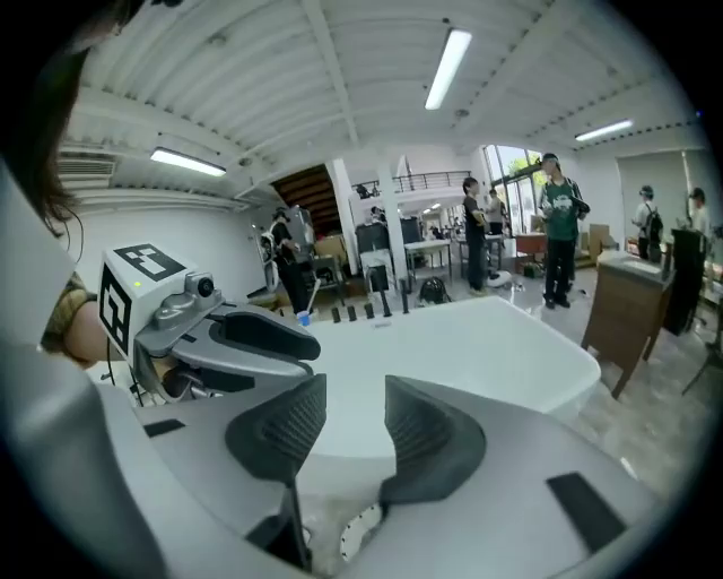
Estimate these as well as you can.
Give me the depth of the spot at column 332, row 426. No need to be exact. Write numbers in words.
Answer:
Seventy-seven centimetres.
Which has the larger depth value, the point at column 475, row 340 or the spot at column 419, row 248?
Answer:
The spot at column 419, row 248.
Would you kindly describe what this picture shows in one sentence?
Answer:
A fisheye view shows gray gripper jaws in front of a large, smooth white surface, with another gripper bearing black-and-white markers on the left and several people standing around a bright indoor space.
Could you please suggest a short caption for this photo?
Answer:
Grippers in a busy workshop
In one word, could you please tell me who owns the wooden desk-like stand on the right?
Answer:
Unknown
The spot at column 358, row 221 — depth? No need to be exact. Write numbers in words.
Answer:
Four hundred six centimetres.
